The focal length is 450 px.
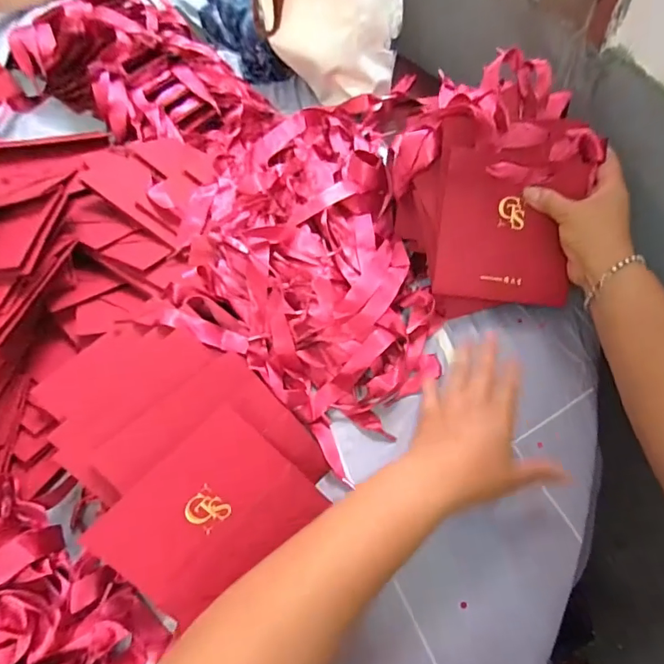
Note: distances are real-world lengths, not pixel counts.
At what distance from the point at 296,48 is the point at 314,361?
17.44 inches

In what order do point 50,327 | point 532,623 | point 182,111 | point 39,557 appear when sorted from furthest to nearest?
point 182,111 > point 50,327 > point 39,557 > point 532,623

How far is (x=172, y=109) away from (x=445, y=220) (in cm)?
41.6

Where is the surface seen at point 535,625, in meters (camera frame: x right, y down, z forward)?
(0.164, 0.237, 0.313)

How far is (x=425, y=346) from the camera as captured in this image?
1.515ft

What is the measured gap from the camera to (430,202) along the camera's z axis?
47.6 centimetres

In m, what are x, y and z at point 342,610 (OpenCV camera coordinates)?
(0.007, 0.174, 0.258)

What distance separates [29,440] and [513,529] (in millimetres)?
455

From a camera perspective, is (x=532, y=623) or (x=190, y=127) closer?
(x=532, y=623)

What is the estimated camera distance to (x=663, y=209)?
1.345 feet

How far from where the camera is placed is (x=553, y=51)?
0.51 metres

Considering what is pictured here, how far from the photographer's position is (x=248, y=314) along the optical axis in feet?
1.52

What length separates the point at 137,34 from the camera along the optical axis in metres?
0.67

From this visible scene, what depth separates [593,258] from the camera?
39.1 cm

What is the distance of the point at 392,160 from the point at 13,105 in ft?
2.05

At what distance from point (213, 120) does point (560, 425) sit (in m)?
0.60

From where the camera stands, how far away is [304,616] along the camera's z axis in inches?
9.84

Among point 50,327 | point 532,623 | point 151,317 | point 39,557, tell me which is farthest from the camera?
point 50,327

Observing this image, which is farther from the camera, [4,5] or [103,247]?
[4,5]

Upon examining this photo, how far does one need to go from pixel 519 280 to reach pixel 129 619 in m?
0.46

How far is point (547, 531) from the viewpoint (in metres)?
0.35

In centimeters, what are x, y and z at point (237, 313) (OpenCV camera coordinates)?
(-8.9, -1.3, 46.7)
